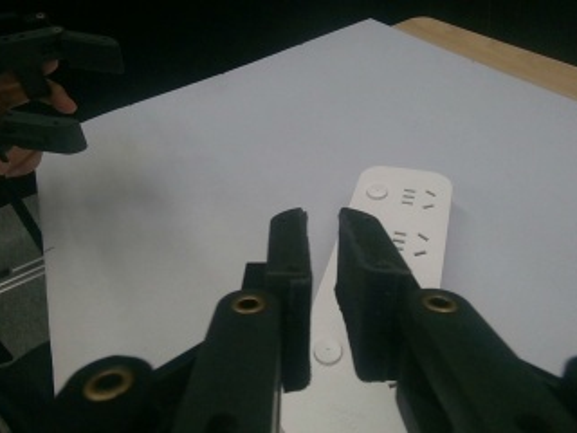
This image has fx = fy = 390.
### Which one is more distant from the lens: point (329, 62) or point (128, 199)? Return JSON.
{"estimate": "point (329, 62)"}

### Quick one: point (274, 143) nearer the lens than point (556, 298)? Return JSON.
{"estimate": false}

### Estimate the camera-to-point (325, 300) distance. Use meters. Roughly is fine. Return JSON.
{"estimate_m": 0.23}

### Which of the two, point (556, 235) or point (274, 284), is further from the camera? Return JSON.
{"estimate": "point (556, 235)"}

